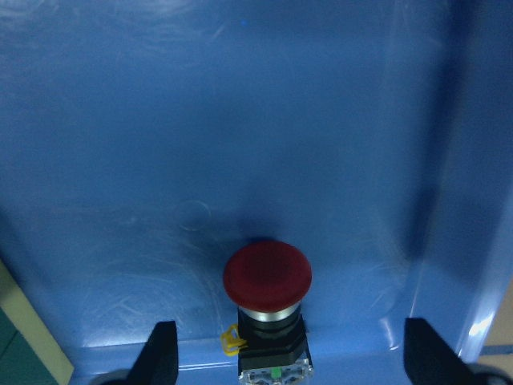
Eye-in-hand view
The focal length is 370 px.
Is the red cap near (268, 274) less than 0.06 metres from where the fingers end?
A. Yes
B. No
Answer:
A
